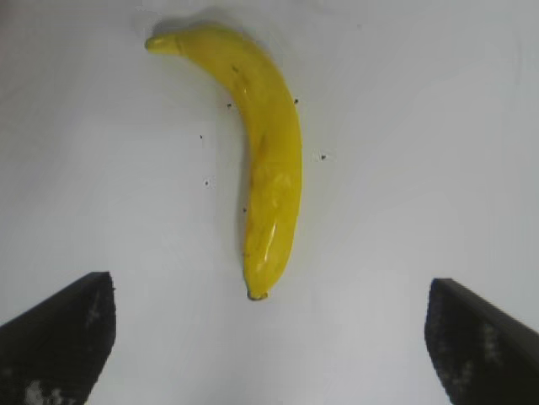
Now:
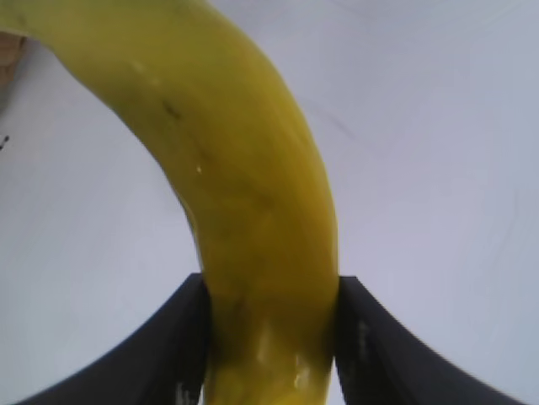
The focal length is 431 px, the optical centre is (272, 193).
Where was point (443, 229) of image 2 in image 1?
[439, 87]
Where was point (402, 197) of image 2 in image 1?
[387, 61]
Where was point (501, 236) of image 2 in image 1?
[506, 81]
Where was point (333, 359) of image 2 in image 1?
on the gripper
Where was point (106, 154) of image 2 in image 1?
[78, 83]
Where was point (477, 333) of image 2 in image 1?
[504, 192]
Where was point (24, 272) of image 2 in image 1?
[25, 215]
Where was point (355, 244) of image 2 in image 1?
[348, 122]
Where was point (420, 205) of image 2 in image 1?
[408, 66]
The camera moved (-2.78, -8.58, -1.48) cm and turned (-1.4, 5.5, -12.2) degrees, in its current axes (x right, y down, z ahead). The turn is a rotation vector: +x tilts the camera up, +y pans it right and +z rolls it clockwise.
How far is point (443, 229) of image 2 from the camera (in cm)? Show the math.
Match in image 1: (439, 87)
Lens distortion: small
Corrected for the turn = (439, 87) rotated by (1.4, -5.5, 12.2) degrees = (413, 112)
Disparity in y = 112 - 229 = -117 px
Pixels from centre = 112 - 193 = -81 px
Depth = (focal length * move down - pixels from centre * move ahead) / disparity = (431 * (-8.58) - (-81) * (-1.48)) / (-117) = (-3697.98 - 119.88) / (-117) = -3817.86 / (-117) = 32.6 cm
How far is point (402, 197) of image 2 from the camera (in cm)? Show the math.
Match in image 1: (387, 61)
Lens distortion: small
Corrected for the turn = (387, 61) rotated by (1.4, -5.5, 12.2) degrees = (370, 75)
Disparity in y = 75 - 197 = -122 px
Pixels from centre = 75 - 193 = -118 px
Depth = (focal length * move down - pixels from centre * move ahead) / disparity = (431 * (-8.58) - (-118) * (-1.48)) / (-122) = (-3697.98 - 174.64) / (-122) = -3872.62 / (-122) = 31.7 cm
